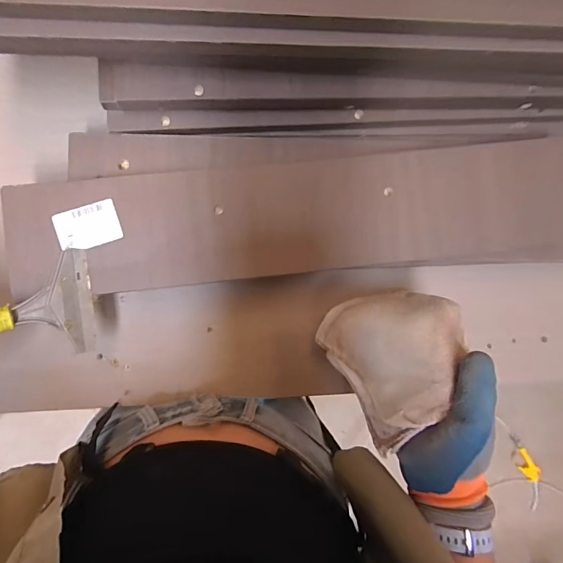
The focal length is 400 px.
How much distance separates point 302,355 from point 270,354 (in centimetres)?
3.9

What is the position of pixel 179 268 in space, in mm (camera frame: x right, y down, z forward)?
(-104, -12, 395)

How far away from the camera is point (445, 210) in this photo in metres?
0.45

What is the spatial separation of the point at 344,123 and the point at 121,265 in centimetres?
28.6

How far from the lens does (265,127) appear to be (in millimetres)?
439

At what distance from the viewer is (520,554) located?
158.4 cm

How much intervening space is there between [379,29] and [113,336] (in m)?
0.40

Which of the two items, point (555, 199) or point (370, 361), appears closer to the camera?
point (370, 361)

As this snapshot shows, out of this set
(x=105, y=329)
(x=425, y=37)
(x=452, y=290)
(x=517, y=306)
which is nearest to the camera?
(x=425, y=37)

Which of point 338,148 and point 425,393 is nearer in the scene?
point 425,393

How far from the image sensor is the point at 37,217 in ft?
1.22

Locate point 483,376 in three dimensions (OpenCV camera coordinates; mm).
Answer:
(157, 76, 338)

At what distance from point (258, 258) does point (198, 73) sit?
191 mm

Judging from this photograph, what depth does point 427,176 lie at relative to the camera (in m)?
0.46

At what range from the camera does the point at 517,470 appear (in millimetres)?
1573

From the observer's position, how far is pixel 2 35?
0.975ft

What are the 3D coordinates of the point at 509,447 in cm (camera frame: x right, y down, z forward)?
(82.7, 61.6, 157.9)

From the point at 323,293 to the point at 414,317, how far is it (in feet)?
0.43

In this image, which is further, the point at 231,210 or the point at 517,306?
the point at 517,306

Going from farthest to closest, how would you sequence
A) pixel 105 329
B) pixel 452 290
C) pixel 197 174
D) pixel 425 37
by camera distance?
pixel 452 290
pixel 105 329
pixel 197 174
pixel 425 37

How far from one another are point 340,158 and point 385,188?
0.189 ft

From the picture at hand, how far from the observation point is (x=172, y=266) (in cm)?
39.3

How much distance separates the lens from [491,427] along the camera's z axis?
0.33m
